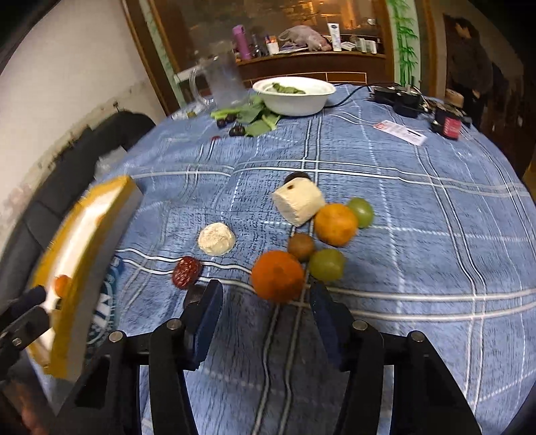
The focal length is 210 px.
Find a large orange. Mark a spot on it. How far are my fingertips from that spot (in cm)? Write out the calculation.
Where the fingertips would meet: pixel (266, 287), depth ~ 12.9 cm
Large orange: pixel (277, 276), depth ~ 12.5 cm
Ahead = object depth - fingertip depth = 12.5 - 12.9 = -0.4 cm
Right of the fingertips ~ 0.7 cm
Down from the fingertips ~ -0.8 cm
Total distance = sqrt(ahead**2 + right**2 + down**2) = sqrt((-0.4)**2 + 0.7**2 + (-0.8)**2) = 1.1 cm
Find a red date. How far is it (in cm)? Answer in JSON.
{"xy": [186, 268], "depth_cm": 16.0}
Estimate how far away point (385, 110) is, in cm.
30.4
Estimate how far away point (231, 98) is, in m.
0.39
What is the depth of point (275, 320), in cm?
13.1
